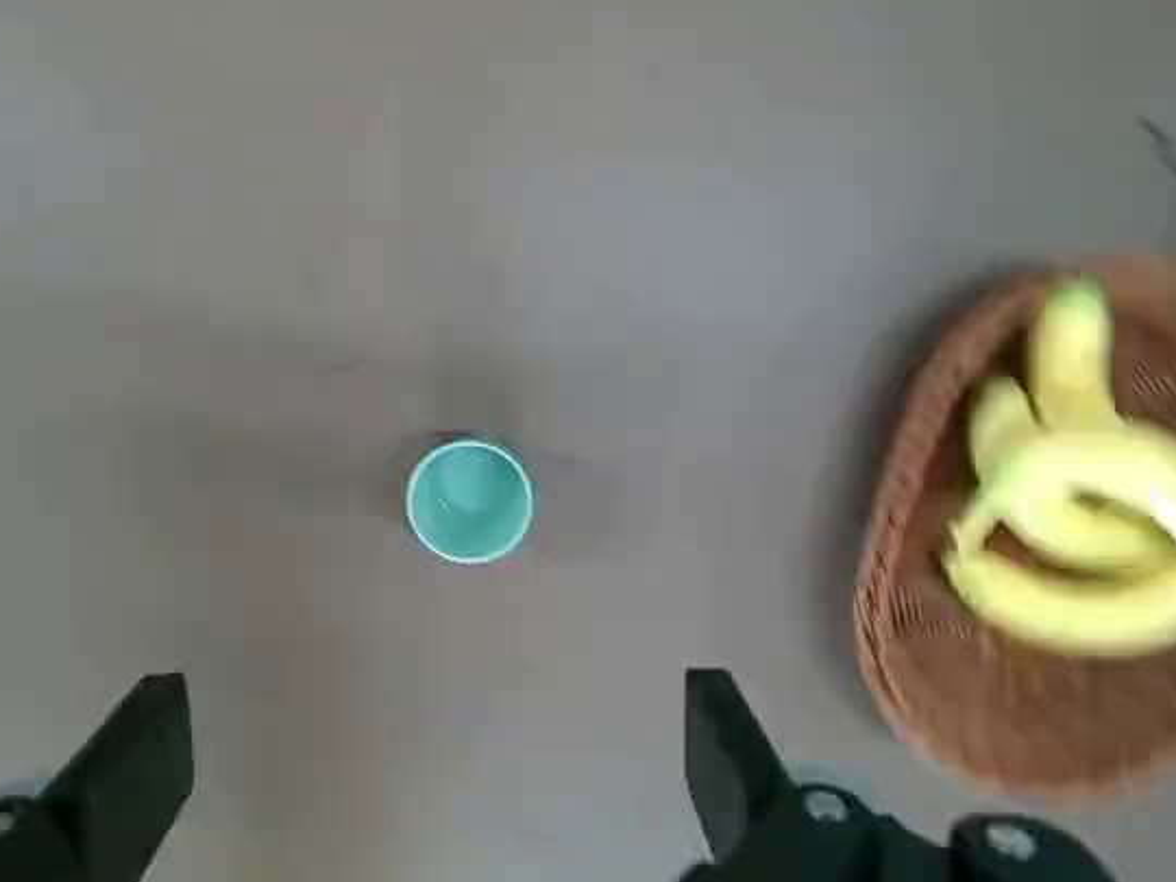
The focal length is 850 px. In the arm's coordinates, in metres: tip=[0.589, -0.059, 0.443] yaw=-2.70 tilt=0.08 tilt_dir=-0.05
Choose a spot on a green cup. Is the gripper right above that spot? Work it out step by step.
Green cup: pixel (471, 501)
Going straight down, the gripper lands at: (527, 409)
Error right in the image ≈ -0.039 m
Error up in the image ≈ -0.064 m
Image right, in the arm's axes = (cos(yaw), sin(yaw)) = (cos(-2.70), sin(-2.70)) = (-0.904, -0.427)
Image up, in the arm's axes = (-sin(yaw), cos(yaw)) = (0.427, -0.904)
Move = error right × image right + error up × image up = -0.039 × (-0.904, -0.427) + (-0.064) × (0.427, -0.904) = (0.008, 0.075) m
New position = tip + move = (0.589, -0.059) + (0.008, 0.075) = (0.597, 0.016) m
Distance to move = √(0.008² + 0.075²) = 0.075 m
Lined up (within 0.02 m)? 0.075 ≥ 0.02, so no
